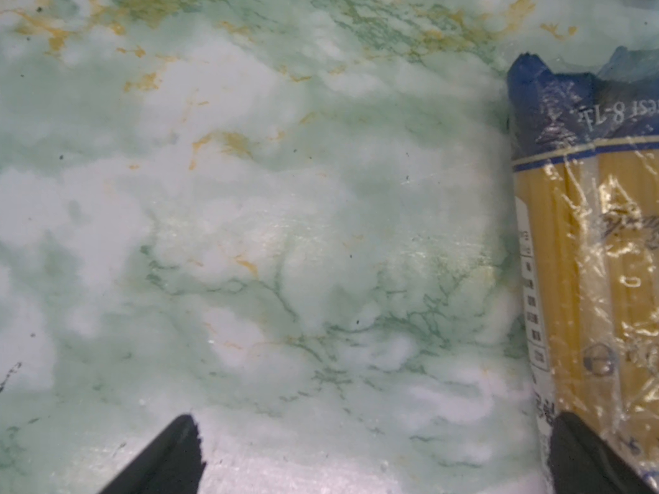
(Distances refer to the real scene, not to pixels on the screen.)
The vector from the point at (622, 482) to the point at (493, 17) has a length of 139 mm.
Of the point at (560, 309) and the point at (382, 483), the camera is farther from the point at (382, 483).
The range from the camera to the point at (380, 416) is 156 mm.
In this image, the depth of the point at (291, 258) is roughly 155 mm.
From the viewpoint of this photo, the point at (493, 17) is 144 mm away.
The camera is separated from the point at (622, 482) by 75 mm.
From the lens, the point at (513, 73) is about 120 mm away.
